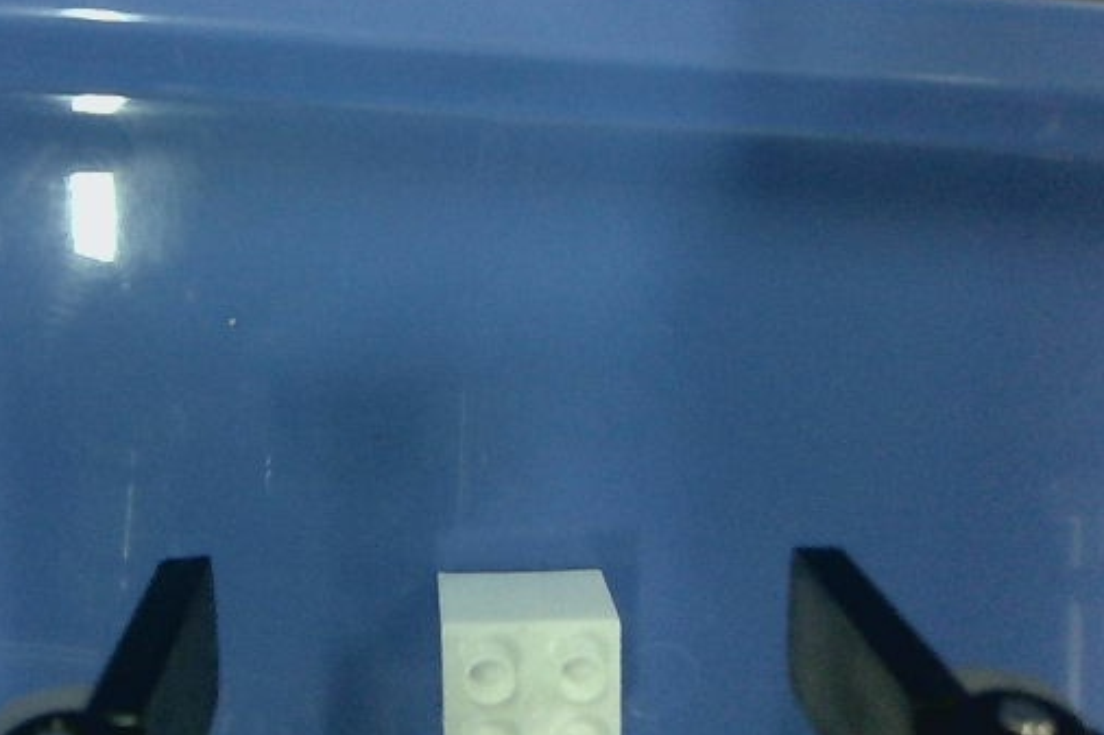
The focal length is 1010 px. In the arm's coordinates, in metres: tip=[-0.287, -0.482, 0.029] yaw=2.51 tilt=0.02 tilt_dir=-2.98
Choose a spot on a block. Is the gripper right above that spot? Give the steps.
Block: at (529, 640)
Going straight down, the gripper lands at: (479, 501)
Gap right in the image ≈ 0.007 m
Gap up in the image ≈ -0.017 m
Image right, in the arm's axes = (cos(yaw), sin(yaw)) = (cos(2.51), sin(2.51)) = (-0.807, 0.590)
Image up, in the arm's axes = (-sin(yaw), cos(yaw)) = (-0.590, -0.807)
Move = gap right × image right + gap up × image up = 0.007 × (-0.807, 0.590) + (-0.017) × (-0.590, -0.807) = (0.004, 0.018) m
Goal = tip + move = (-0.287, -0.482) + (0.004, 0.018) = (-0.283, -0.464) m
Distance to move = √(0.004² + 0.018²) = 0.018 m
Lined up (within 0.02 m)? 0.018 < 0.02, so yes
